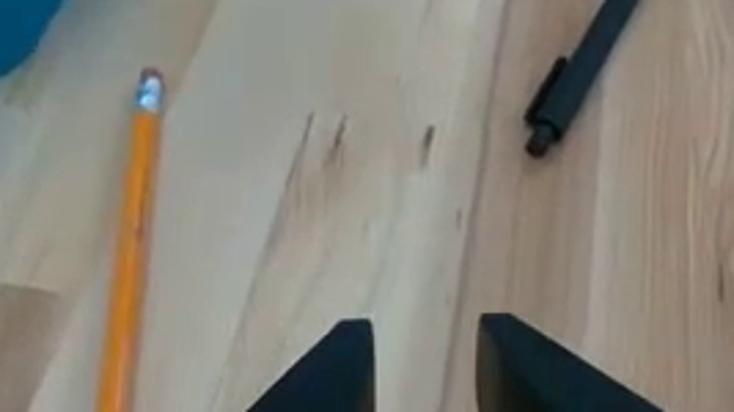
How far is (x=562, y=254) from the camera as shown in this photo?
0.241 m

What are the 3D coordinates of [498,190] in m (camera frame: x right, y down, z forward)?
(0.037, -0.004, 0.255)

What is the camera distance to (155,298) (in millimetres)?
233

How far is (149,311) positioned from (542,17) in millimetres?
161

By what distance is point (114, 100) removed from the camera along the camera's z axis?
0.911 feet

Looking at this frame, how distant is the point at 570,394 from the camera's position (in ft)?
0.270

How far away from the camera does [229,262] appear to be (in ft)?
0.789

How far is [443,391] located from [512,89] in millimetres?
106

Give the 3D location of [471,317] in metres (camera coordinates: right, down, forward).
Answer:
(0.027, 0.028, 0.230)

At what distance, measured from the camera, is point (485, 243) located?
0.244m

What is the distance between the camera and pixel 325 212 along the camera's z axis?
0.821 ft

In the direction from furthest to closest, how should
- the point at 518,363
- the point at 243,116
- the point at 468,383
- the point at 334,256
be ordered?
the point at 243,116 → the point at 334,256 → the point at 468,383 → the point at 518,363

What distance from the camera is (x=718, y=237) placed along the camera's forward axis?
24.4 cm

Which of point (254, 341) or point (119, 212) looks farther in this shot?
point (119, 212)

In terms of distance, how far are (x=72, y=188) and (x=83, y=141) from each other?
0.018 m

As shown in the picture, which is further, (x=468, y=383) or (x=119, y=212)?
(x=119, y=212)

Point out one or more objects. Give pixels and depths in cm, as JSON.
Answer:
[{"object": "orange pencil", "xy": [119, 292], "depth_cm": 23.0}]

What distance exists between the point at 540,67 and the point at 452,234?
72 mm
